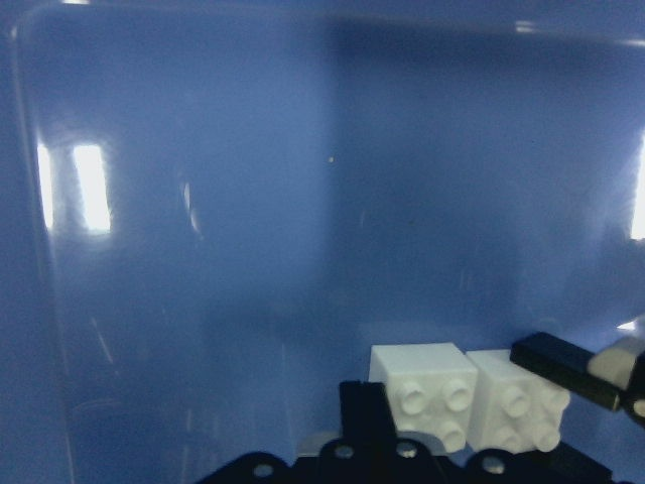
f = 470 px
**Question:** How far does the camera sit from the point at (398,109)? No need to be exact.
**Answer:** 15 centimetres

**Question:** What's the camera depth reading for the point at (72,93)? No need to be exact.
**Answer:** 13 centimetres

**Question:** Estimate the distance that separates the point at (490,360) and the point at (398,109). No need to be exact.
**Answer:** 10 centimetres

